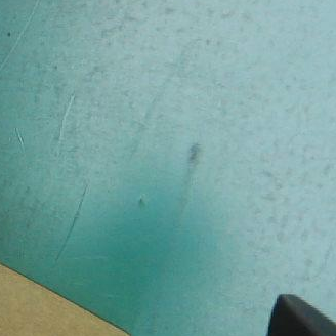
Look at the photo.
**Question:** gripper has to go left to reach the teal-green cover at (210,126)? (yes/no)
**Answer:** no

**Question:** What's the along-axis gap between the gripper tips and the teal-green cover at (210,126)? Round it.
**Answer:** 6in

